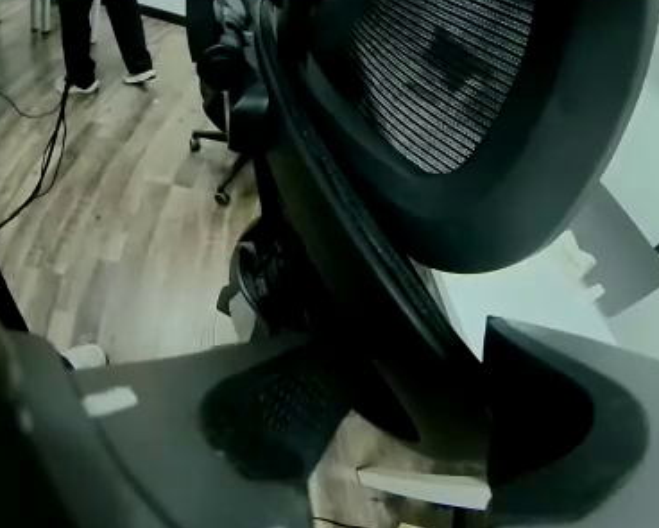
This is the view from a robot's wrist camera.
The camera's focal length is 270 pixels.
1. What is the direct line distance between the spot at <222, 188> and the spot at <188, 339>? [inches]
24.7 in
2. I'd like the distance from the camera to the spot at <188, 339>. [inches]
38.4 in
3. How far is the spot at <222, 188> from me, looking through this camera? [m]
1.218 m
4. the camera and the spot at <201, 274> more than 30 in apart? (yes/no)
yes
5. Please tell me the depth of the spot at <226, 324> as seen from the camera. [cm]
103.6 cm
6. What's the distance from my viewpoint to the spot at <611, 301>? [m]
0.522 m
